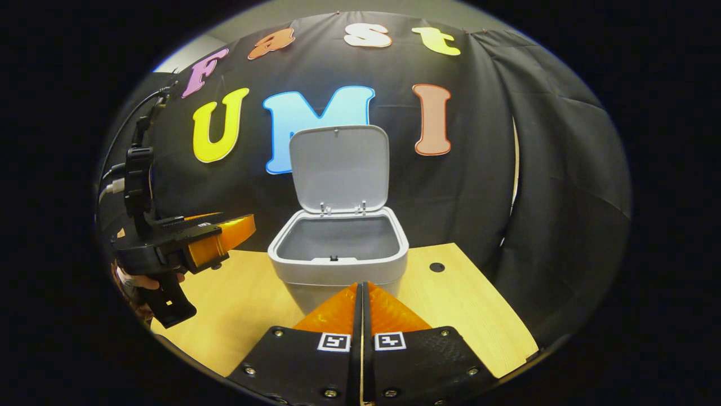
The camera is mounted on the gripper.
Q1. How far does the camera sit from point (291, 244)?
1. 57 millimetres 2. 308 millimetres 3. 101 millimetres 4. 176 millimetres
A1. 2.

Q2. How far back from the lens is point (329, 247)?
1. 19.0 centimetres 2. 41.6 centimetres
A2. 2.

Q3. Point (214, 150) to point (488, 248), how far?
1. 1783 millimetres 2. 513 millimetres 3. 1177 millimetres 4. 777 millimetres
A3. 3.

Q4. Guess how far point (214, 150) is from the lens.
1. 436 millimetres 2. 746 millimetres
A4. 1.

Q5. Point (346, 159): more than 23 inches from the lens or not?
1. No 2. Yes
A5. 1.

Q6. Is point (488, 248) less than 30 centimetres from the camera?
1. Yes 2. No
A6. 2.

